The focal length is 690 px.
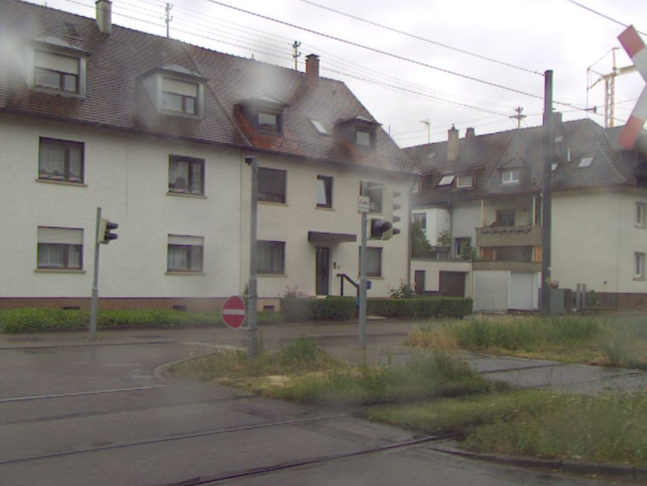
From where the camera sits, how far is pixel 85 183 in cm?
2244

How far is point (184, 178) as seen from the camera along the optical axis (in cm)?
2543

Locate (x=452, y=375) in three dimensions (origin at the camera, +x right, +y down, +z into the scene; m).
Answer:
(1.81, 1.82, 10.08)

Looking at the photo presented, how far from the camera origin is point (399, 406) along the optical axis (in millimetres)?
7665

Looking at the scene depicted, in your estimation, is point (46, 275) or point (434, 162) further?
point (434, 162)

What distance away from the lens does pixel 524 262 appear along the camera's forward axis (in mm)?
38127

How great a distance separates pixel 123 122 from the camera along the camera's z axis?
22.9m

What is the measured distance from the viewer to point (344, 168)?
3071 centimetres

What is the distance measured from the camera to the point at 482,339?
55.1 feet

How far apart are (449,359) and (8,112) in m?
16.4

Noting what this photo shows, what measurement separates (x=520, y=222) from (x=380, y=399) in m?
38.2

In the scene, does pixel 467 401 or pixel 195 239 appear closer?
pixel 467 401

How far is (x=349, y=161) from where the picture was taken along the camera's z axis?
31.0 metres

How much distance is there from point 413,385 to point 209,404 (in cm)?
456

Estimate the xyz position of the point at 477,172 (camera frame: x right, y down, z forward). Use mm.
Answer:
(10078, -4423, 48172)

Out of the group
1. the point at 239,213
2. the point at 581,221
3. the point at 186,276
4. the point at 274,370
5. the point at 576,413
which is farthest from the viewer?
the point at 581,221

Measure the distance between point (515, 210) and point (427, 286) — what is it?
15.3 metres

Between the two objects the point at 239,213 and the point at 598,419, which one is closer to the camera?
the point at 598,419

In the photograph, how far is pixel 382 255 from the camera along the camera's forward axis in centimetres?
3233

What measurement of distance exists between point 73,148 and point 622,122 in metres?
18.7

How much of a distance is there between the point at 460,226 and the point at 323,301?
80.6 feet

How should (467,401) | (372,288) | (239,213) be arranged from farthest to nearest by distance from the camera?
(372,288), (239,213), (467,401)

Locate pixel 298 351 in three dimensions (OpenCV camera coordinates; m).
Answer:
(-0.48, 1.91, 12.63)
